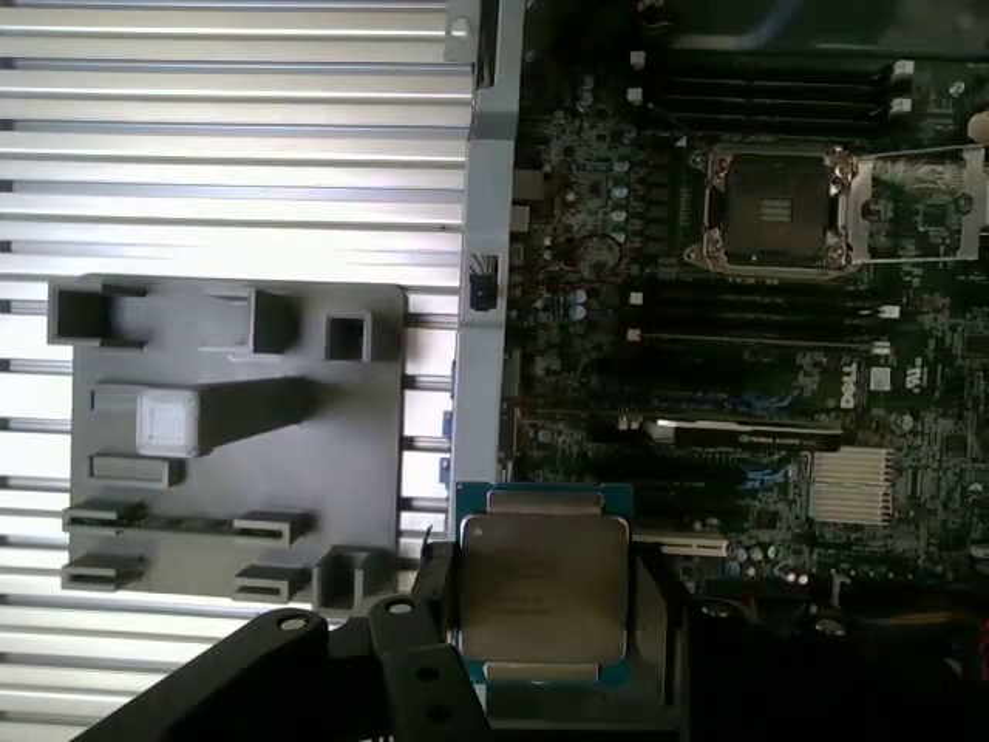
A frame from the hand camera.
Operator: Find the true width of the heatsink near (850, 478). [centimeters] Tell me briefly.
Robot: Maybe 4.7 cm.
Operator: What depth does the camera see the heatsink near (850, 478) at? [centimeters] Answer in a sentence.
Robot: I'd estimate 35.6 cm.
